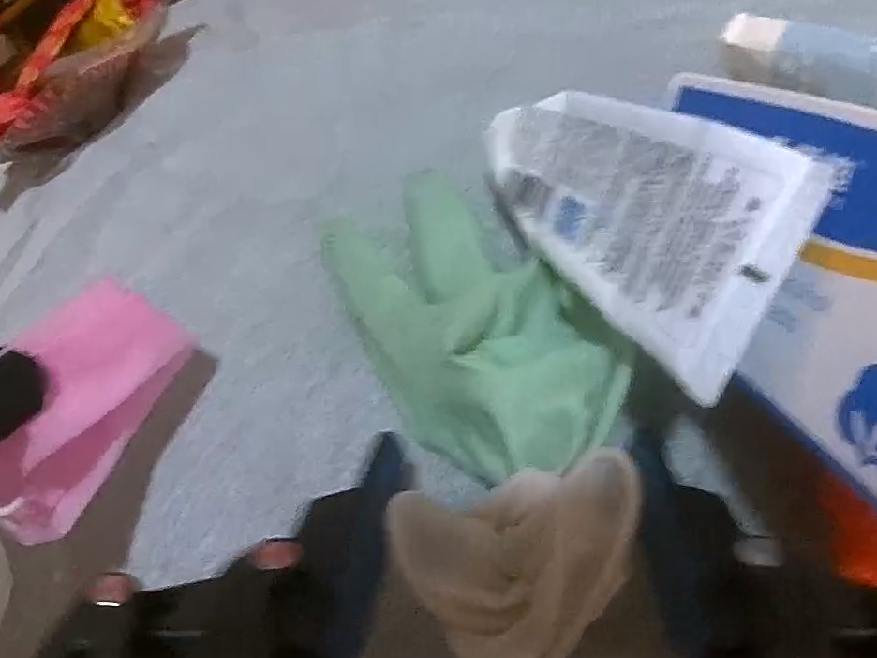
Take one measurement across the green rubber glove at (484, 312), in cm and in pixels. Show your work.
True size ≈ 5.4 cm
Opposite edges: (397, 408), (534, 258)
Apparent size = √((534 − 397)² + (408 − 258)²) = 203 px
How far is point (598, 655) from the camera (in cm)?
10.1
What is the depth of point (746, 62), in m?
0.158
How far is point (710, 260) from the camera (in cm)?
9.9
